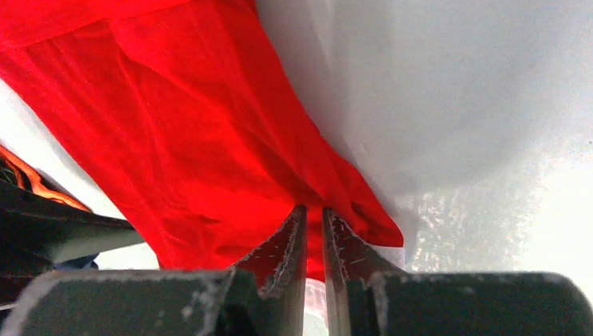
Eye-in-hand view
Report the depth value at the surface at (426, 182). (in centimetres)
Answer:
11.9
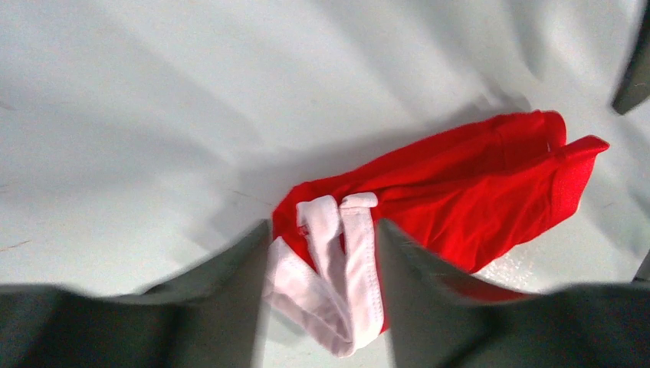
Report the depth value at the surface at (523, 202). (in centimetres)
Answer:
21.1
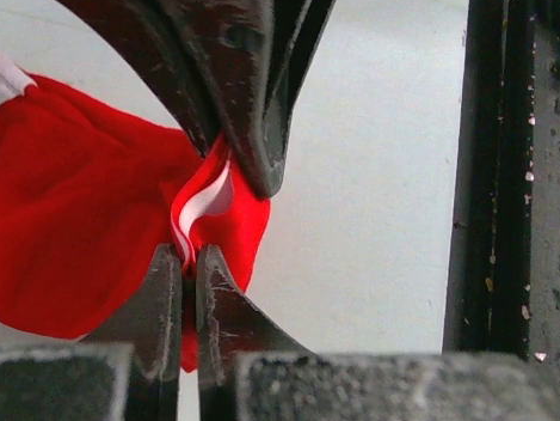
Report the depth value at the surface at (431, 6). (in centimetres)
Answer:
29.4
